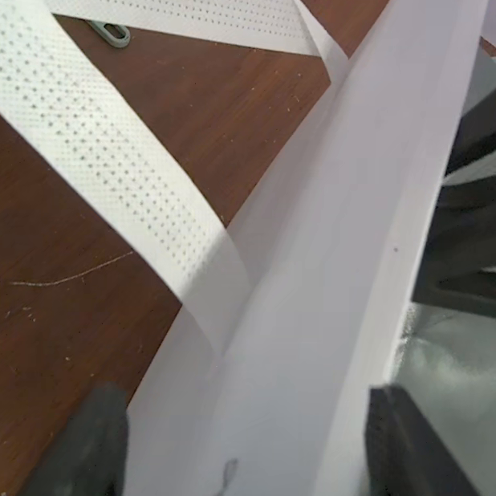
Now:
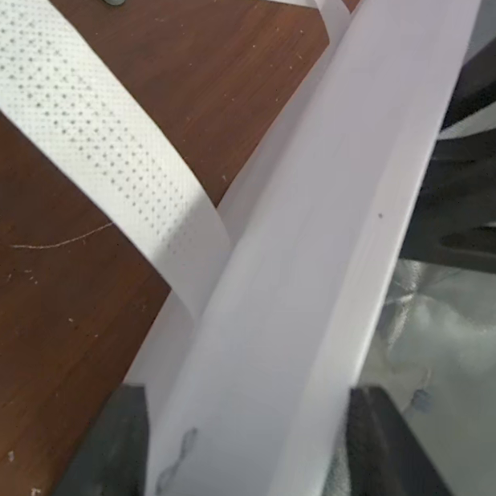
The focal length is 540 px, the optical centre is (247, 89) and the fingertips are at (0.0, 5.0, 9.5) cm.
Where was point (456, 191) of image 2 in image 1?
[451, 238]
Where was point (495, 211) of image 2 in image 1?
[489, 258]
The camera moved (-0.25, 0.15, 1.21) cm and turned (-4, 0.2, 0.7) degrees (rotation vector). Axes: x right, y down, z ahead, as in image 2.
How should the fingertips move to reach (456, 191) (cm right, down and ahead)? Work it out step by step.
In image 1: (451, 238)
Lens distortion: small
Without the rotation = (451, 238) rotated by (4, -0.2, -0.7) degrees = (447, 196)
Disparity in x = 447 - 456 = -9 px, too small to triangulate
Depth ~ 13.2 cm
Right of the camera ~ 5.1 cm
Down from the camera ~ 2.3 cm
Offset = (right, down, depth) - fingertips = (5.1, 2.3, 13.2) - (0.0, 5.0, 9.5) = (5.1, -2.7, 3.7) cm
Would closing now pinch that exact spot? no
